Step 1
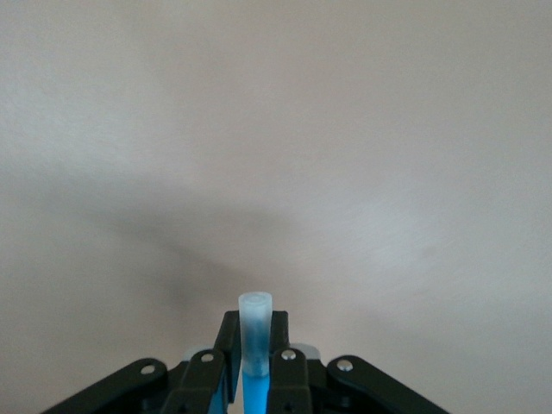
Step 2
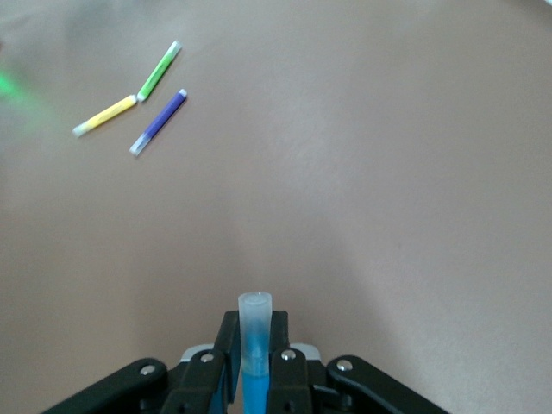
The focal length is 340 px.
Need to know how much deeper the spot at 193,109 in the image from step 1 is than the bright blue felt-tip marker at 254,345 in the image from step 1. approximately 14.9 cm
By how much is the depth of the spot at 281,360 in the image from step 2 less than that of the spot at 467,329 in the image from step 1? 17.3 cm
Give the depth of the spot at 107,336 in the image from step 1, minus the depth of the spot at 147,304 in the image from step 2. -13.4 cm
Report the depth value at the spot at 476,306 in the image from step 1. approximately 28.9 cm
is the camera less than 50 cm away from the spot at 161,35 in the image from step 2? no
